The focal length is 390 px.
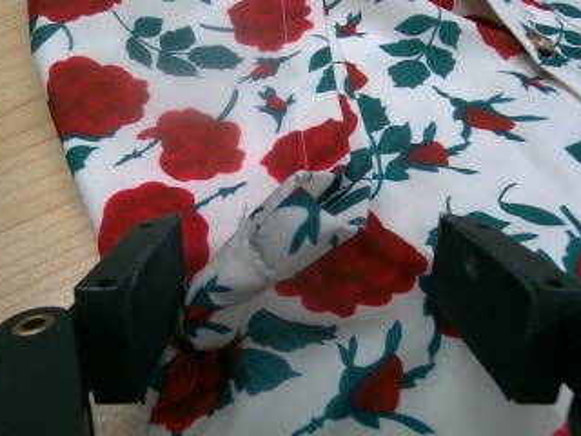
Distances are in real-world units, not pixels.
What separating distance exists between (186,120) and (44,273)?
2.38 inches

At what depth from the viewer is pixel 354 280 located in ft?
0.30

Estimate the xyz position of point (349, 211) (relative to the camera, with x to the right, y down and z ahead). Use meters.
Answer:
(0.015, -0.002, 0.099)

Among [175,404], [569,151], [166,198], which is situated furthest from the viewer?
[569,151]

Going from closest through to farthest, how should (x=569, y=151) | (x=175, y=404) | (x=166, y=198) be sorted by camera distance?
(x=175, y=404), (x=166, y=198), (x=569, y=151)

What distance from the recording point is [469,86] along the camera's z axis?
14.0 cm

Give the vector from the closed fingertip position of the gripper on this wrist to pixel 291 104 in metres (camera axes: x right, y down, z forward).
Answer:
(-0.004, -0.043, 0.014)

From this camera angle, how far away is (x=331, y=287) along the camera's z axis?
91 millimetres

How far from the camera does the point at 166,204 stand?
0.331ft

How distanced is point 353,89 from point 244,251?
7.5 centimetres

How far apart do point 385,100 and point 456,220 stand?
5.9cm

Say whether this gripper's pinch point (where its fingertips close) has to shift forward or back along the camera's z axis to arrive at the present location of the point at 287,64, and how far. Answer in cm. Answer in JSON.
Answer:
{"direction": "forward", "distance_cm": 2.6}

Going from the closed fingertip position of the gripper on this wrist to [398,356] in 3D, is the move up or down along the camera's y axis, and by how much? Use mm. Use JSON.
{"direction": "down", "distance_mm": 23}

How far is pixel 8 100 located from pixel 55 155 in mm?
38

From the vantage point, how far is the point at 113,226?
0.10 m

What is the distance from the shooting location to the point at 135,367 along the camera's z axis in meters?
0.06

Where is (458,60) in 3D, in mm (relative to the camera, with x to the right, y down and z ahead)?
(62, -59, 149)

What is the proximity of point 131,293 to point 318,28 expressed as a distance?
0.13 metres

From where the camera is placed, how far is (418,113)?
12.9 centimetres

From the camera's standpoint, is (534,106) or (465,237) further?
(534,106)

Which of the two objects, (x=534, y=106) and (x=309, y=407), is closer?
(x=309, y=407)

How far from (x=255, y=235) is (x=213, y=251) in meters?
0.02

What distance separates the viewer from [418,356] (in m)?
0.09

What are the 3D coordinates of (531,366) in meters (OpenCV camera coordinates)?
(0.040, 0.025, 0.067)

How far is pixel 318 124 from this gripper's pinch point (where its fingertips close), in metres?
0.04

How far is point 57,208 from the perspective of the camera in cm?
11.7

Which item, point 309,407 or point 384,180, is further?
point 384,180
